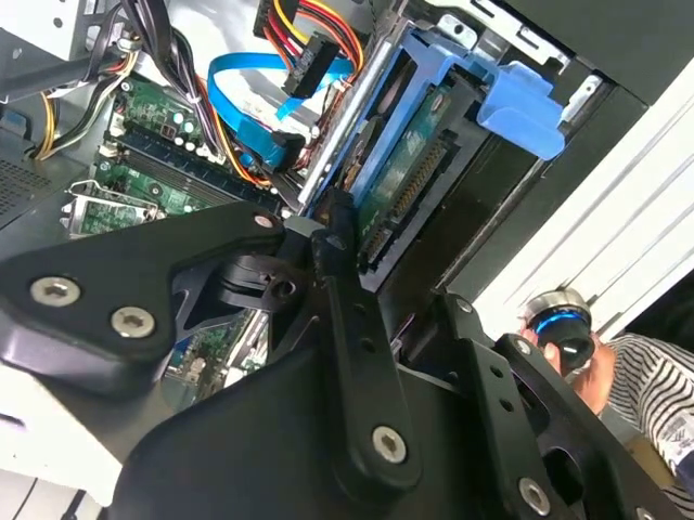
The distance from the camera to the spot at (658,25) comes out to 16 centimeters.
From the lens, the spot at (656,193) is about 38 centimeters away.
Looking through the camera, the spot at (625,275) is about 43 centimeters away.
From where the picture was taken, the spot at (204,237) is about 9 centimeters away.
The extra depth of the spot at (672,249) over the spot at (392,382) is 34 centimeters.
